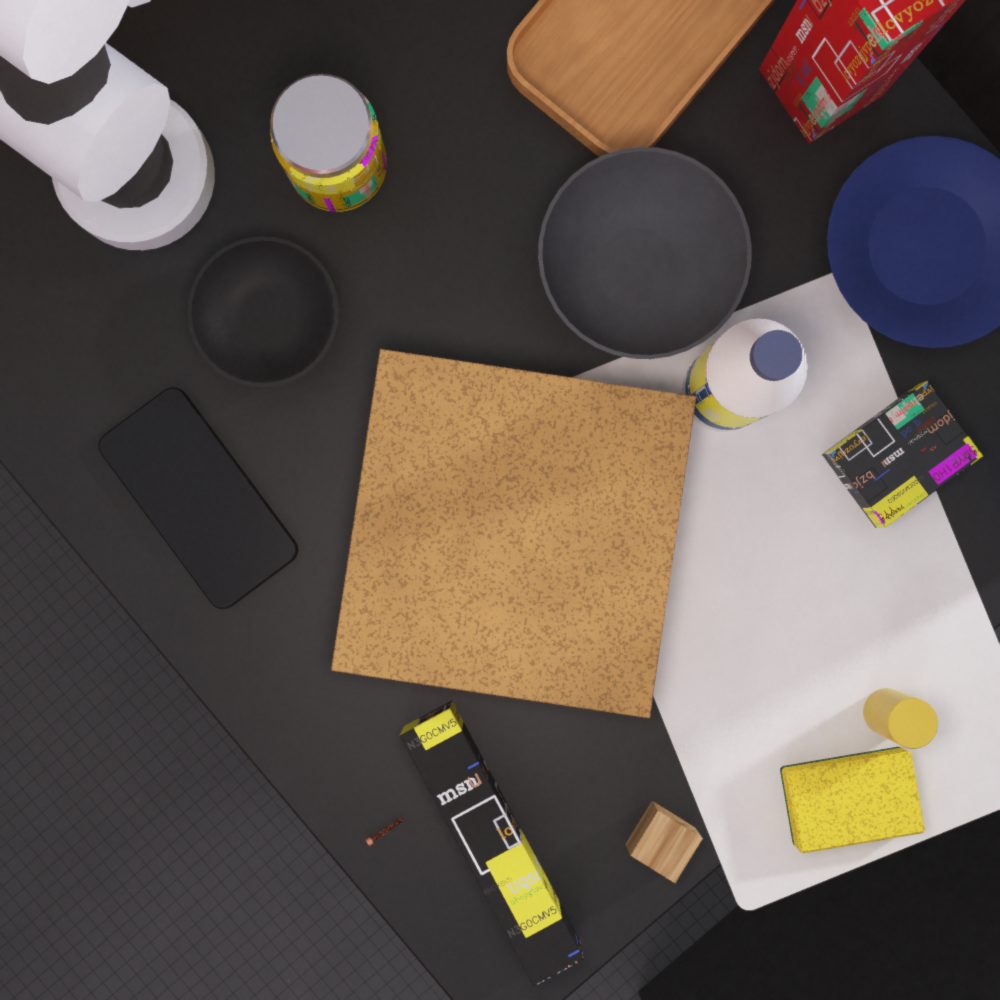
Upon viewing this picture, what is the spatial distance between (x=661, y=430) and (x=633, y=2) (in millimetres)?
338

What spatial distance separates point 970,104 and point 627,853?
0.807 meters

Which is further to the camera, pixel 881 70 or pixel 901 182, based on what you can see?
pixel 901 182

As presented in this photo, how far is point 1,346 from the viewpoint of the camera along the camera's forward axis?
1009mm

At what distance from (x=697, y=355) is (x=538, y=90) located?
234 millimetres

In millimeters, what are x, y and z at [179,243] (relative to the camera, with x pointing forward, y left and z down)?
(1011, 242, -194)

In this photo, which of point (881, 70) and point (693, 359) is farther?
point (693, 359)

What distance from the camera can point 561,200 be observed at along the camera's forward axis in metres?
0.962

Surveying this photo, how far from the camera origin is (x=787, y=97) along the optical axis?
99.8 cm

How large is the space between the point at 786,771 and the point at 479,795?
0.743ft

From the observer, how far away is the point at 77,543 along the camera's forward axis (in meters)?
1.004

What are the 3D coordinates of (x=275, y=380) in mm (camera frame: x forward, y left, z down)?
(983, 165, -88)

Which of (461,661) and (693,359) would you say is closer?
(461,661)

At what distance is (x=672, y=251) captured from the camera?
100.8 cm

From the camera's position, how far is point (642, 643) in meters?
0.931

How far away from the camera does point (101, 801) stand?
6.156 ft

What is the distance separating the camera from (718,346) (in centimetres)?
87.0

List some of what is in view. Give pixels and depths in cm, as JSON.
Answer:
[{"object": "phone", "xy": [198, 498], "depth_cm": 99.7}, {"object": "sponge", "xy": [852, 799], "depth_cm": 97.3}]
